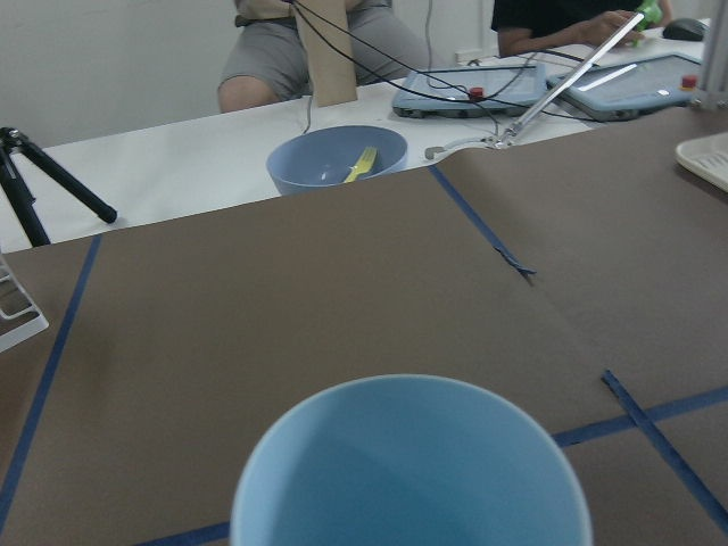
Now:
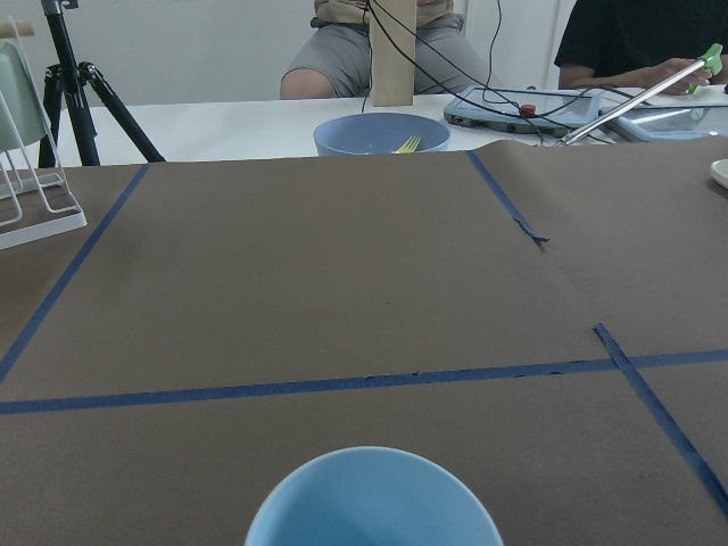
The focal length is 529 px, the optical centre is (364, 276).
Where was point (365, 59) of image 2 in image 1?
[299, 53]
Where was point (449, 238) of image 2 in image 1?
[434, 284]
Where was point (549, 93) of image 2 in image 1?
[494, 68]
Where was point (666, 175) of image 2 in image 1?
[634, 167]
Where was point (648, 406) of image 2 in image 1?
[674, 468]
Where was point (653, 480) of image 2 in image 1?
out of view
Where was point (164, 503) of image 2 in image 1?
out of view
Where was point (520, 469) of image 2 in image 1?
out of view
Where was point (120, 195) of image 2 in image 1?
[74, 283]
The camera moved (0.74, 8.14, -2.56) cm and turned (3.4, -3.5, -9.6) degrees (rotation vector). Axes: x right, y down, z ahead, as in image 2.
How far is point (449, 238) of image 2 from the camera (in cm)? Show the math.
Same point in image 1: (434, 284)
Lens distortion: small
With the camera's turn undone = (434, 284) rotated by (-3.4, 3.5, 9.6) degrees = (462, 330)
Disparity in y = 330 − 238 = 92 px
Pixels from centre = 330 − 276 = 54 px
Depth = (focal length × move down − pixels from centre × move ahead) / disparity = (529 × 8.14 − 54 × (-2.56)) / 92 = (4306.06 − (-138.24)) / 92 = 4444.3 / 92 = 48.3 cm
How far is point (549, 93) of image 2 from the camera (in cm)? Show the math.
Same point in image 1: (494, 68)
Lens distortion: small
With the camera's turn undone = (494, 68) rotated by (-3.4, 3.5, 9.6) degrees = (556, 127)
Disparity in y = 127 − 93 = 34 px
Pixels from centre = 127 − 276 = -149 px
Depth = (focal length × move down − pixels from centre × move ahead) / disparity = (529 × 8.14 − (-149) × (-2.56)) / 34 = (4306.06 − 381.44) / 34 = 3924.62 / 34 = 115.4 cm
